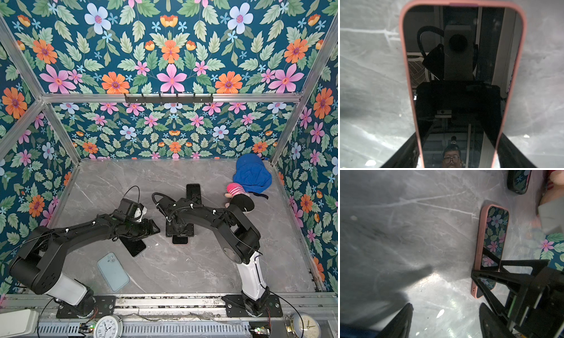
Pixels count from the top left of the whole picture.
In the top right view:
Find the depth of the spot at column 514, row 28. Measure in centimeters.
6.1 cm
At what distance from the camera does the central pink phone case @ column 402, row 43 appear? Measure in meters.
0.067 m
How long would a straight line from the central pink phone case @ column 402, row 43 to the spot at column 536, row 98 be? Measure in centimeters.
11.6 cm
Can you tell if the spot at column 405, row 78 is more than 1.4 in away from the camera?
yes
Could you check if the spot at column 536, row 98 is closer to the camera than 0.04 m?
no
